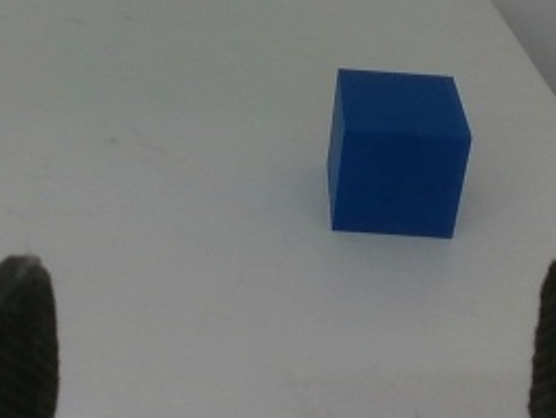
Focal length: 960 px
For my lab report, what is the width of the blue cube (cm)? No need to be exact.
5 cm

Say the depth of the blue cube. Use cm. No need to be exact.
37 cm

